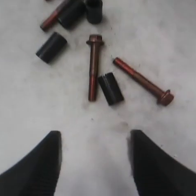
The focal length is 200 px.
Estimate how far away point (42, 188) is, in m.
0.080
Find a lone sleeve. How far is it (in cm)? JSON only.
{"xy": [51, 47], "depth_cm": 21.2}
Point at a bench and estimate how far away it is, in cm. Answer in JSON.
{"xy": [5, 101], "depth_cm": 22.0}
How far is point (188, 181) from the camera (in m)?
0.068
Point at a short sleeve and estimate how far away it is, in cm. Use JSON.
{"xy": [111, 88], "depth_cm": 20.9}
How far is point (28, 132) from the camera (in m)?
0.216
